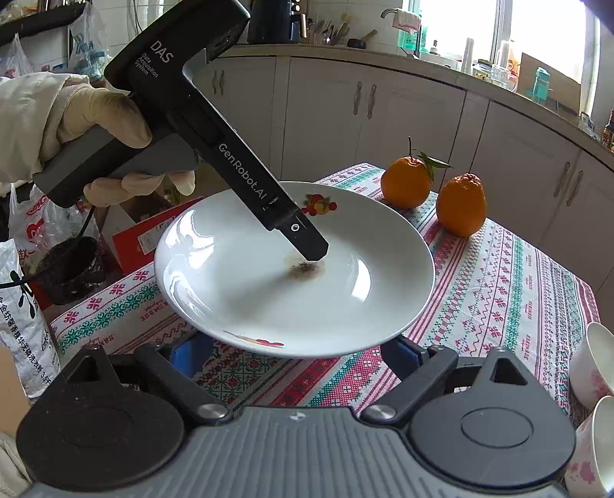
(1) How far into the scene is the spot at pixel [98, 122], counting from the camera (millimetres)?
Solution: ~130 millimetres.
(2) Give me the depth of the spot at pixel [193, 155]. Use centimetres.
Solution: ~16.4 centimetres.
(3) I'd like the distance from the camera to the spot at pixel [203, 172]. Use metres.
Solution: ~1.674 metres.
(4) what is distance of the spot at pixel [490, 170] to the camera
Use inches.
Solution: ~31.5 inches.
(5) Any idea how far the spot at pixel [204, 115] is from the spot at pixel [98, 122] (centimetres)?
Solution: ~7.9 centimetres.
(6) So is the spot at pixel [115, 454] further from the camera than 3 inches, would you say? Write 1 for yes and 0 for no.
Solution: 0
